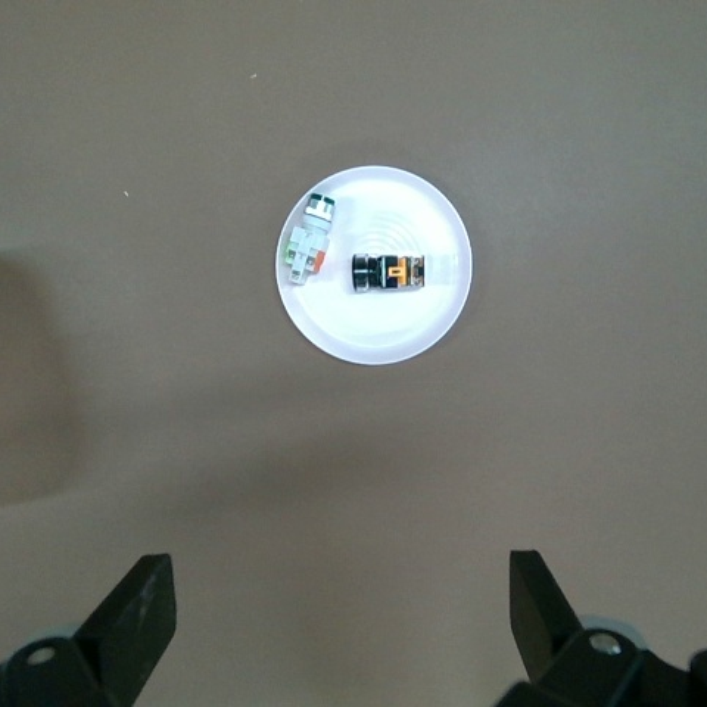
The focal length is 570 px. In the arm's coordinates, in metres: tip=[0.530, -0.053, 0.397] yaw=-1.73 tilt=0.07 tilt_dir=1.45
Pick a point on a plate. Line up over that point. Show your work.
Plate: at (391, 212)
Where the gripper would land: (391, 367)
Gap right in the picture ≈ 0.000 m
Gap up in the picture ≈ 0.149 m
Picture right, in the arm's axes = (cos(yaw), sin(yaw)) = (cos(-1.73), sin(-1.73)) = (-0.159, -0.987)
Picture up, in the arm's axes = (-sin(yaw), cos(yaw)) = (0.987, -0.159)
Move = gap right · picture right + gap up · picture up = 0.000 · (-0.159, -0.987) + 0.149 · (0.987, -0.159) = (0.147, -0.024) m
New position = tip + move = (0.530, -0.053) + (0.147, -0.024) = (0.677, -0.077) m
Distance to move = √(0.147² + (-0.024)²) = 0.149 m
Already lined up (within 0.02 m)? 0.149 ≥ 0.02, so no
